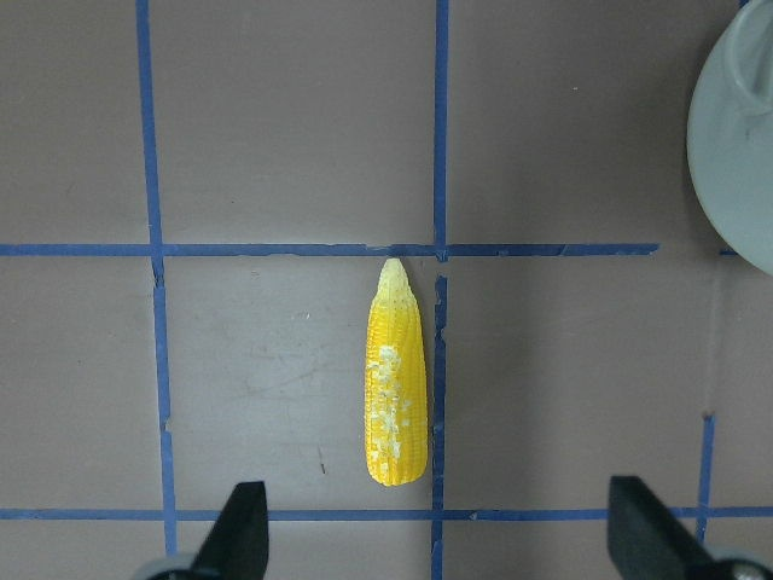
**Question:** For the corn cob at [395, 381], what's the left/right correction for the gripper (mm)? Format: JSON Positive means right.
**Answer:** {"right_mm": -10}

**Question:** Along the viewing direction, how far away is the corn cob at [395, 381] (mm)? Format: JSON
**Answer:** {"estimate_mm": 444}

